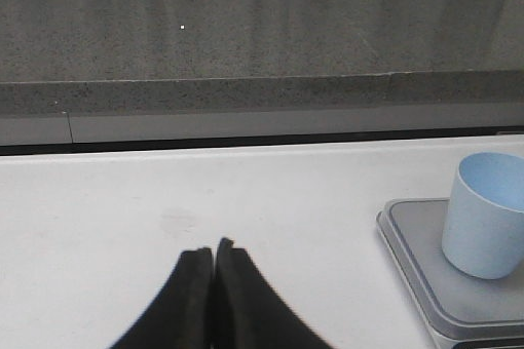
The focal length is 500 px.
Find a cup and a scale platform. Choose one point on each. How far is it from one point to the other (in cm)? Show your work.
Cup: pixel (491, 230), depth ≈ 37.4 cm
Scale platform: pixel (482, 322), depth ≈ 37.8 cm
Difference across the image ≈ 6.9 cm
Depth difference = 37.8 - 37.4 = 0.4 cm
Straight-line distance = √(difference across the image² + depth difference²) = √(6.9² + 0.4²) = 6.9 cm
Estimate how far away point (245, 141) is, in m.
0.63
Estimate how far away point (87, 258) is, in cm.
47.0
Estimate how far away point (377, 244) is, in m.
0.49
